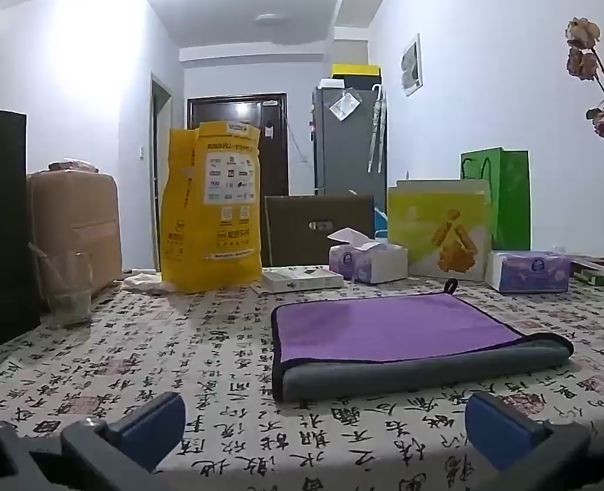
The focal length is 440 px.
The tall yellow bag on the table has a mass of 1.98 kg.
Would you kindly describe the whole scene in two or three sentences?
A table covered with a cloth printed with Chinese characters fills the foreground, with a purple and grey cloth folded on it. Behind that are a tall yellow bag, tissue packs, a green and yellow box and a green bag. White walls, a dark door and a tall grey fridge are visible in the background.
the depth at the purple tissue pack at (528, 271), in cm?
66.6
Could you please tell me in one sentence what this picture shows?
It shows a table indoors with a patterned cloth, a folded purple and grey cloth, a yellow bag, tissue packs and boxes, with gripper fingers at the bottom edge.
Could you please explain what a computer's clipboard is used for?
It temporarily holds copied or cut content so that it can be pasted elsewhere.
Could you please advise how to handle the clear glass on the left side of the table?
Grip it gently and keep it upright, as it could break or tip over.
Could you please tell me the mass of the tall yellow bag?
1.98 kg
